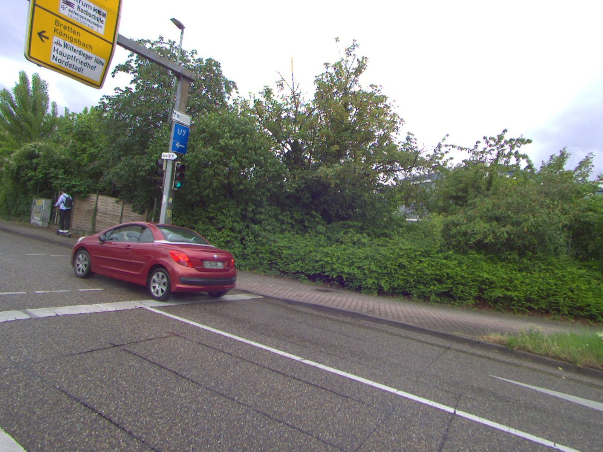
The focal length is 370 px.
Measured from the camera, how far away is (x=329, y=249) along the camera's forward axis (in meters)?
12.1

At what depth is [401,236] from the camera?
1423 cm

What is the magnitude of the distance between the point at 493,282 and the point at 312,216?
6766 millimetres

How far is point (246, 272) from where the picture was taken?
25.0 feet

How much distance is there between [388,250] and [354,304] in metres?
3.36

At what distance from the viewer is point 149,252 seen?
23.6 ft

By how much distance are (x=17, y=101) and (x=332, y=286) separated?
65.6 feet

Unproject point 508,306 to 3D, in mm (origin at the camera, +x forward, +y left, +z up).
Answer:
(11409, -6563, -2443)

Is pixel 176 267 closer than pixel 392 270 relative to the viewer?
Yes

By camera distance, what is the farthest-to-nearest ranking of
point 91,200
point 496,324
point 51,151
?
point 51,151
point 91,200
point 496,324

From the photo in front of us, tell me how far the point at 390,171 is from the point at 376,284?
800cm

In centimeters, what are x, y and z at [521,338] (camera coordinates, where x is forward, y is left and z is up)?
(679, -416, -205)

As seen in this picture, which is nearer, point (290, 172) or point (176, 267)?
point (176, 267)

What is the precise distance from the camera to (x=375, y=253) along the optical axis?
12.0 meters

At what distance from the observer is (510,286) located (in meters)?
11.2

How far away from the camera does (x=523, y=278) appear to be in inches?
439

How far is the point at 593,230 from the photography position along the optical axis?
11.6m

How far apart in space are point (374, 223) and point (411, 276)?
307cm

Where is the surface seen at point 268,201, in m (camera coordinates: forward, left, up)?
(14.43, 1.26, 0.91)

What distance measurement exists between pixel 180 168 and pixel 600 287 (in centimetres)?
1357

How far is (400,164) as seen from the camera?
17.0 metres

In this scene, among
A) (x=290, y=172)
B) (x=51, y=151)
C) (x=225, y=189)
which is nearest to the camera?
(x=225, y=189)
